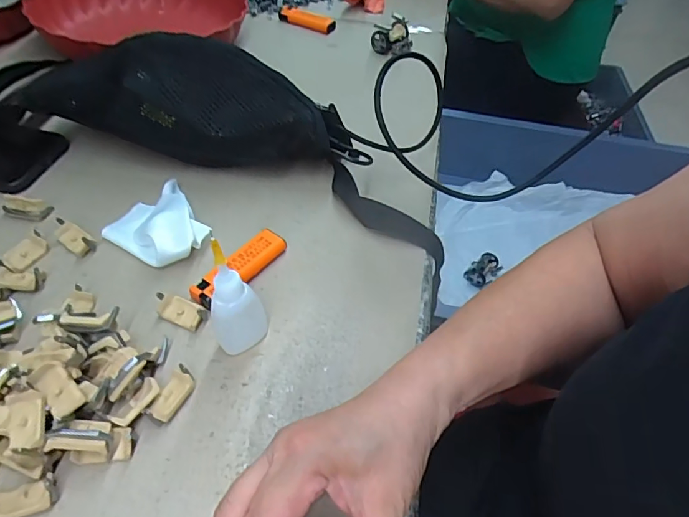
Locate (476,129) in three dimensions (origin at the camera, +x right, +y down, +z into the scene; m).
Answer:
(0.220, -0.214, 0.807)

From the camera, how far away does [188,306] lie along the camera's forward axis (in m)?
0.344

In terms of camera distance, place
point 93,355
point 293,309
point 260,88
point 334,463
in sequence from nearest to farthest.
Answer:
1. point 334,463
2. point 93,355
3. point 293,309
4. point 260,88

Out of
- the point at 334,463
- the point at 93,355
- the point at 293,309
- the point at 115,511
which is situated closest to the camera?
the point at 334,463

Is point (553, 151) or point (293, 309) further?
point (553, 151)

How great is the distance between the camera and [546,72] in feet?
2.740

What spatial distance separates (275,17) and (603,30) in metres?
0.570

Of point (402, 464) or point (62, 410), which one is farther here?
point (62, 410)

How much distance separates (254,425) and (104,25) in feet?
2.085

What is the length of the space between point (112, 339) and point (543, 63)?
0.811 meters

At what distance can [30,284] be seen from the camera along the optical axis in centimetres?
35.1

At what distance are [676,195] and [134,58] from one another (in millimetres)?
416

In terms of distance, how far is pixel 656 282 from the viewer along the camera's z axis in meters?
0.271

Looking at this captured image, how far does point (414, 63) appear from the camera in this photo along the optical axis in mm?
399

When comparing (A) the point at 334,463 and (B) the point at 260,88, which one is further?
(B) the point at 260,88

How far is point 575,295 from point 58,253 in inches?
14.92

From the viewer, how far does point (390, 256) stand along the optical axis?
1.298 feet

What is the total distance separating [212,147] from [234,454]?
0.262 m

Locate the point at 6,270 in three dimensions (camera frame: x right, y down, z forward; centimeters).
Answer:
(-25.1, 0.9, 36.0)

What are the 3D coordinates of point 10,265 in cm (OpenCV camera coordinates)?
(-25.0, 0.5, 36.3)

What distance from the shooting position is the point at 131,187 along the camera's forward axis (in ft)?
1.454

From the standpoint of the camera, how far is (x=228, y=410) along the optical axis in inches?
11.82

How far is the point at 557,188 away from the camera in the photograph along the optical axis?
818 mm
